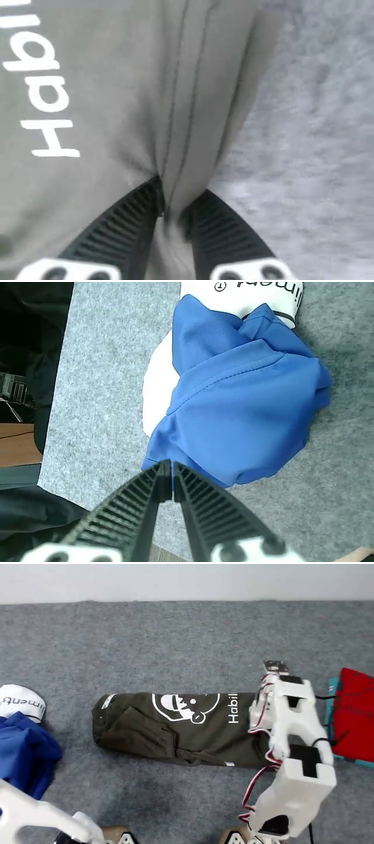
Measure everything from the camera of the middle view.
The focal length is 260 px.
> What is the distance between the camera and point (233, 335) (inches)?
8.2 inches
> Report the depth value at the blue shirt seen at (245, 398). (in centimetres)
17.7 centimetres
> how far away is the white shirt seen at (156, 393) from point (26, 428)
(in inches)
48.6 inches
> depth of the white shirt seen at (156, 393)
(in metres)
0.246 metres
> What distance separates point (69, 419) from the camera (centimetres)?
39.5 centimetres
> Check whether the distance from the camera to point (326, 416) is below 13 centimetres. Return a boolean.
false
